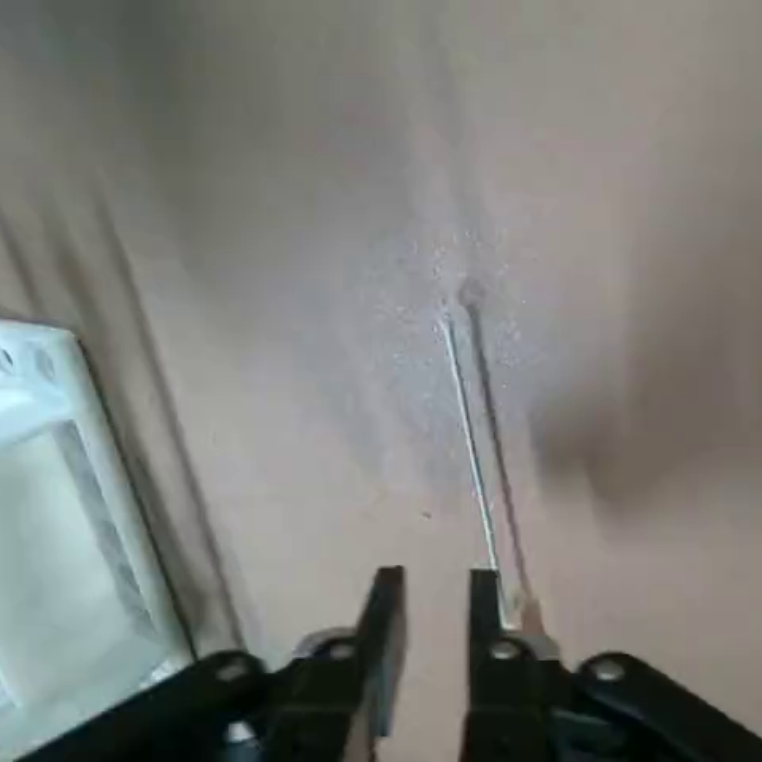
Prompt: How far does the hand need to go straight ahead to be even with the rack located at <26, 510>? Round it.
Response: 12 centimeters.

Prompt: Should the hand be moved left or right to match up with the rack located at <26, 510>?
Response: Left.

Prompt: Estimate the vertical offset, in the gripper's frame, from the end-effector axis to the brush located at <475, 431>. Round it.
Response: Up by 4 centimeters.

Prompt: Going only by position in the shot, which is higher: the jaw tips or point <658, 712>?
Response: The jaw tips.

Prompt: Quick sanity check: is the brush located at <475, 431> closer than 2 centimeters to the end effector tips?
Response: No.

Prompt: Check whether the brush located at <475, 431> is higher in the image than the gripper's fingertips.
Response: Yes.

